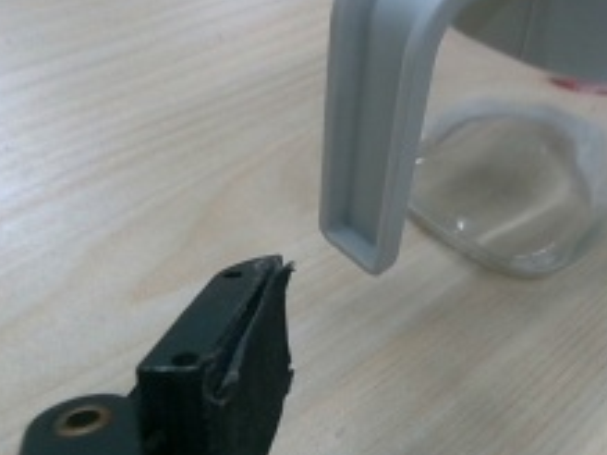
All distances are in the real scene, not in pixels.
d(the spot at x=120, y=339, the spot at x=20, y=190) = 2.7 inches
distance from the spot at x=375, y=270 to the spot at x=475, y=270 = 1.8 inches
the spot at x=20, y=190 camera range = 8.0 inches
the spot at x=478, y=298 to the spot at x=103, y=59 straight line = 6.9 inches
the spot at x=103, y=59 camera distance = 9.9 inches
depth at the spot at x=478, y=298 = 6.5 inches
farther one between the spot at x=375, y=270 and the spot at x=475, y=270 = The spot at x=475, y=270
